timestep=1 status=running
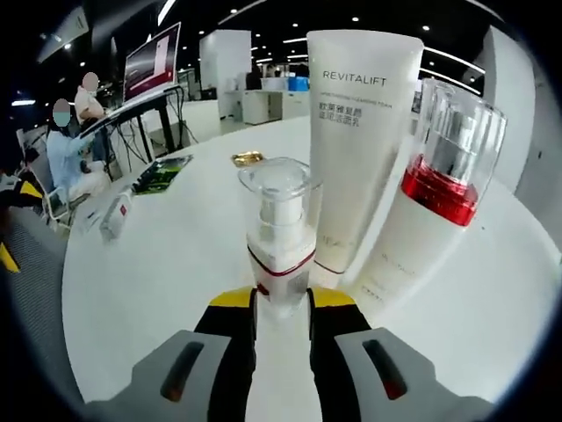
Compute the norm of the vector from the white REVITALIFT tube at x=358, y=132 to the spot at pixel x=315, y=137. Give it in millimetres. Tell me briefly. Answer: Straight line: 25 mm.
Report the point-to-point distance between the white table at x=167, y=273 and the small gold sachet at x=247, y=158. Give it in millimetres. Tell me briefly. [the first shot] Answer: About 281 mm apart.
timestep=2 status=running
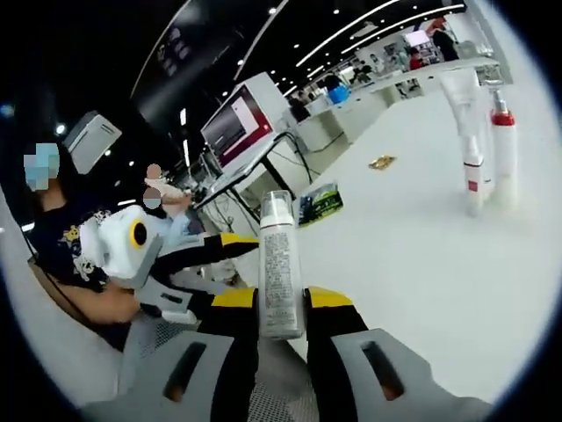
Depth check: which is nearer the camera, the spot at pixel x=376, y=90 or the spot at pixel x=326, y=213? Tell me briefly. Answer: The nearer one is the spot at pixel x=326, y=213.
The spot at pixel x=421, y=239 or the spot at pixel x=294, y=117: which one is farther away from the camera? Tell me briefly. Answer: the spot at pixel x=294, y=117
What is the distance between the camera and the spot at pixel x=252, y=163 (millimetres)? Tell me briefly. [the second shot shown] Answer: 490 mm from the camera.
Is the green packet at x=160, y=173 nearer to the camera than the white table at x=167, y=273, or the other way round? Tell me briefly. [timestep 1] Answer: That's the white table.
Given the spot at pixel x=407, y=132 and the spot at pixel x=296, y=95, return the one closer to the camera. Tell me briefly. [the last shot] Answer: Pretty sure it's the spot at pixel x=407, y=132.
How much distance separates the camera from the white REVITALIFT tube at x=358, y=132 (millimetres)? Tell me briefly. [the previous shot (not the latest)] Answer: It's 77 mm away.
